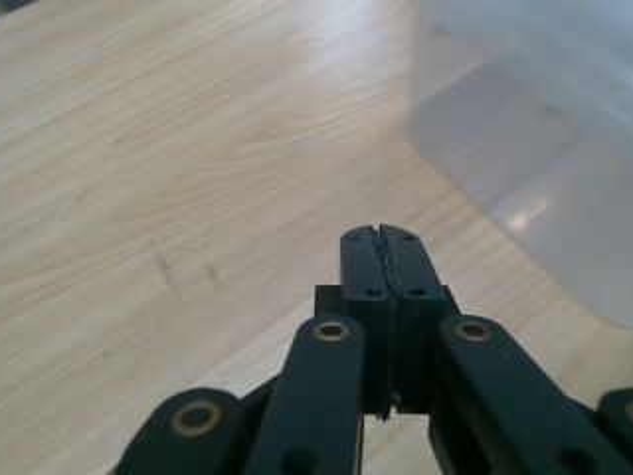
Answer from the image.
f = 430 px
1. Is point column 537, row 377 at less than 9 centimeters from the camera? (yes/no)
Yes
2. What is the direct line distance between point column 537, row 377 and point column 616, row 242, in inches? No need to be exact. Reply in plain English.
The real-world distance between point column 537, row 377 and point column 616, row 242 is approximately 6 inches.
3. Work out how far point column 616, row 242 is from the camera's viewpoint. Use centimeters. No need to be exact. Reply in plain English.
The camera sees point column 616, row 242 at a depth of 17 centimeters.
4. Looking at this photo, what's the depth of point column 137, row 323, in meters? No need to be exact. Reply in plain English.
The depth of point column 137, row 323 is 0.22 meters.
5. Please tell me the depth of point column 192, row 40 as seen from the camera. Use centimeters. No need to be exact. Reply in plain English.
From where the picture was taken, point column 192, row 40 is about 32 centimeters away.
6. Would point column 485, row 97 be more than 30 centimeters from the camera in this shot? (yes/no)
No
